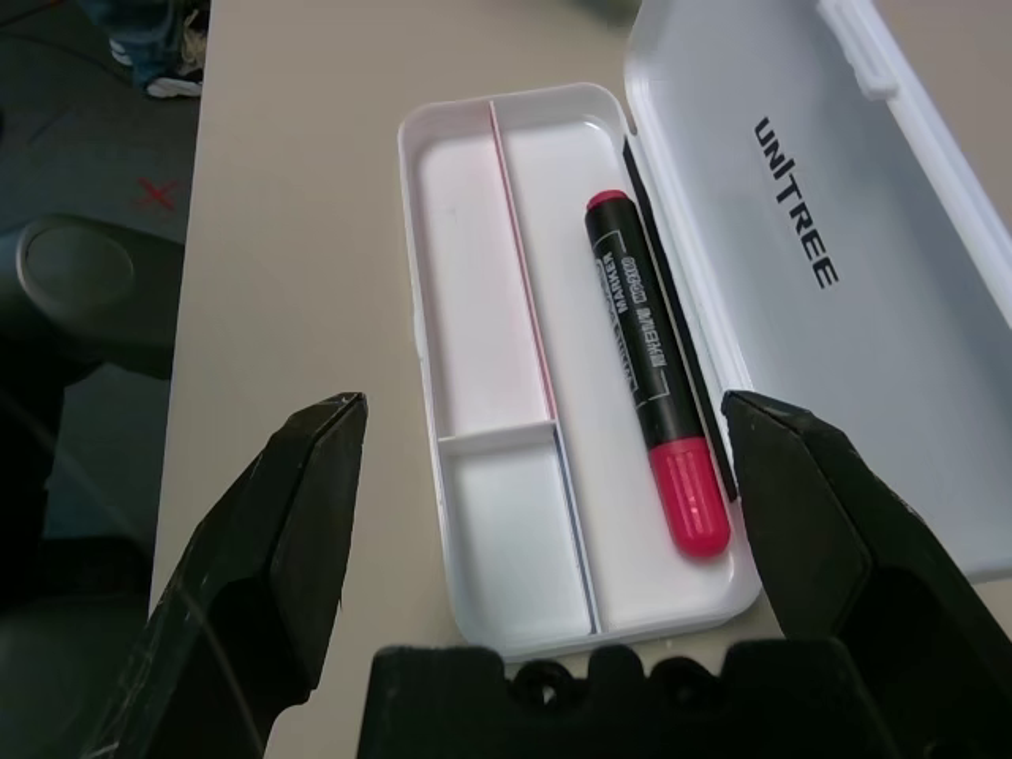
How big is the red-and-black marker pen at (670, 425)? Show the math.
Actual span ≈ 12.4 cm
Opposite edges: (604, 192), (708, 557)
Apparent span = √((708 − 604)² + (557 − 192)²) = 380 px
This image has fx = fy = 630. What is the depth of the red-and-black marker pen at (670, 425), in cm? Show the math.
Distance = focal length × actual span / apparent span = 630 × 12.4 / 380 = 20.6 cm
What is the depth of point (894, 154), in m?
0.127
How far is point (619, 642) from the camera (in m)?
0.175
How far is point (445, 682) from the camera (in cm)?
5.9
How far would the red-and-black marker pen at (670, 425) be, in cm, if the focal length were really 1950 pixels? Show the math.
Distance = focal length × actual span / apparent span = 1950 × 12.4 / 380 = 63.6 cm
